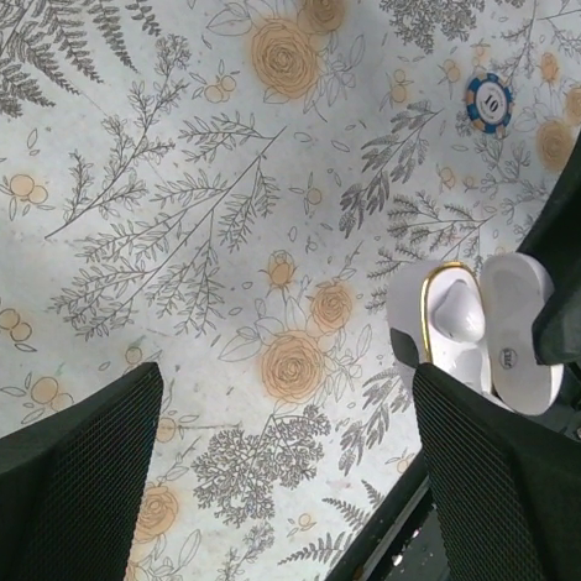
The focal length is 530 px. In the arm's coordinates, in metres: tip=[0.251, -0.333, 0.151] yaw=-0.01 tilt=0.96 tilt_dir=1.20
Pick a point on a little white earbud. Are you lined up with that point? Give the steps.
Little white earbud: pixel (458, 318)
Spot straight below the gripper: (174, 338)
Error right in the picture ≈ 0.048 m
Error up in the picture ≈ 0.014 m
Picture right, in the arm's axes = (cos(yaw), sin(yaw)) = (cos(-0.01), sin(-0.01)) = (1.000, -0.010)
Picture up, in the arm's axes = (-sin(yaw), cos(yaw)) = (0.010, 1.000)
Move = error right × picture right + error up × picture up = 0.048 × (1.000, -0.010) + 0.014 × (0.010, 1.000) = (0.048, 0.014) m
Target = tip + move = (0.251, -0.333) + (0.048, 0.014) = (0.299, -0.319) m
Length of the move = √(0.048² + 0.014²) = 0.050 m
Lined up (within 0.02 m)? 0.050 ≥ 0.02, so no
